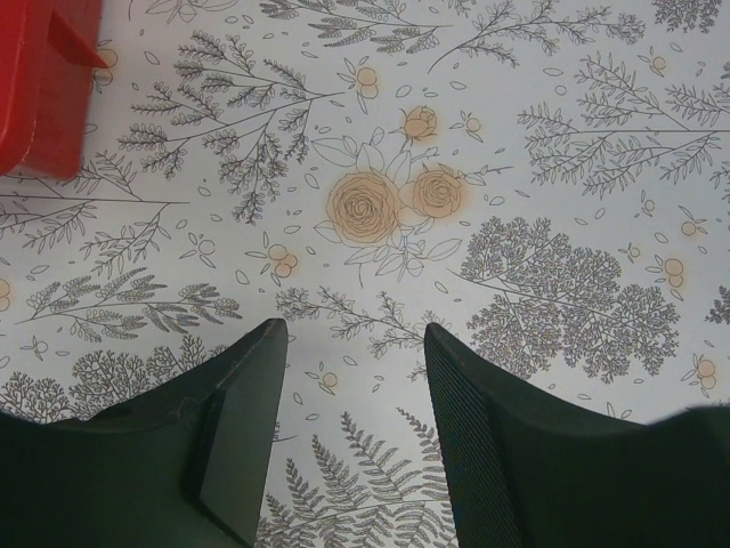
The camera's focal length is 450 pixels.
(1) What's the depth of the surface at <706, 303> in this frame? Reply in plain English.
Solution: Estimated at 25.1 centimeters.
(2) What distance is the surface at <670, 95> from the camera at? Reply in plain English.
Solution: About 25.4 centimeters.
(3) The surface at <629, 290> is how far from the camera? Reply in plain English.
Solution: 24.8 centimeters.
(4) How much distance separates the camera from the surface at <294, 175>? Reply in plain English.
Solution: It's roughly 23.7 centimeters from the lens.
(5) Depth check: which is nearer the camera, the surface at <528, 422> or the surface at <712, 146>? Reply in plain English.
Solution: That would be the surface at <528, 422>.
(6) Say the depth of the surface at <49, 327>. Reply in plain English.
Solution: It's roughly 22.6 centimeters from the lens.
